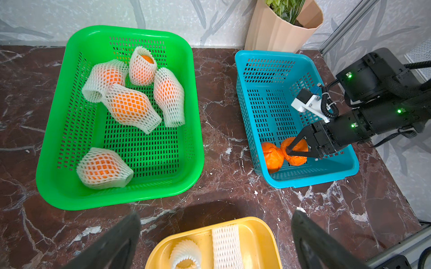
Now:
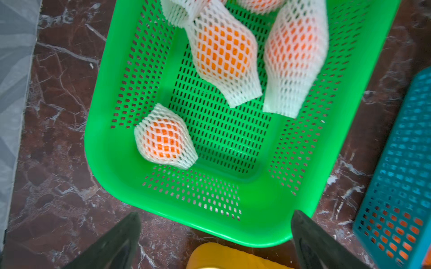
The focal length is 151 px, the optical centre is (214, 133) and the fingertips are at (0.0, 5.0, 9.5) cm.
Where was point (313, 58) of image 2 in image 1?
[176, 92]
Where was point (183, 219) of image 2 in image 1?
[128, 198]
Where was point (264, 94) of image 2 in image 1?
[162, 118]
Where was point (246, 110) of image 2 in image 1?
[159, 133]
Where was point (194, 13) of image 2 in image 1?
[104, 92]
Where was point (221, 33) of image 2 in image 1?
[122, 95]
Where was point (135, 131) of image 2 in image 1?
[77, 171]
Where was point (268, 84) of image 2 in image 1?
[163, 113]
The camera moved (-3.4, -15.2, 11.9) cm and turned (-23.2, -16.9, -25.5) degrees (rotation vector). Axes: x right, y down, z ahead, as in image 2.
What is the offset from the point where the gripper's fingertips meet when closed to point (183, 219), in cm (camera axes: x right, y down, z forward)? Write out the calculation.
Same point in image 1: (128, 198)
Lens distortion: small
Without the rotation = (128, 198) rotated by (23.2, 16.9, 25.5) degrees = (177, 104)
Disparity in y = 104 - 219 = -115 px
Pixels from centre = 104 - 133 = -29 px
Depth = (focal length * move down - pixels from centre * move ahead) / disparity = (151 * (-15.2) - (-29) * 11.9) / (-115) = (-2295.2 - (-345.1)) / (-115) = -1950.1 / (-115) = 17.0 cm
Right of the camera ~ -3.5 cm
Down from the camera ~ 9.0 cm
Offset = (right, down, depth) - fingertips = (-3.5, 9.0, 17.0) - (0.0, 5.0, 9.5) = (-3.5, 4.0, 7.5) cm
Would the fingertips close on that exact spot? no
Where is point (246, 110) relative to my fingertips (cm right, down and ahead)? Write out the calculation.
Same point in image 1: (159, 133)
Lens distortion: small
Without the rotation = (159, 133) rotated by (23.2, 16.9, 25.5) degrees = (221, 56)
Disparity in y = 56 - 110 = -54 px
Pixels from centre = 56 - 133 = -77 px
Depth = (focal length * move down - pixels from centre * move ahead) / disparity = (151 * (-15.2) - (-77) * 11.9) / (-54) = (-2295.2 - (-916.3)) / (-54) = -1378.9 / (-54) = 25.5 cm
Right of the camera ~ 5.4 cm
Down from the camera ~ -3.7 cm
Offset = (right, down, depth) - fingertips = (5.4, -3.7, 25.5) - (0.0, 5.0, 9.5) = (5.4, -8.7, 16.0) cm
Would the fingertips close on that exact spot? no
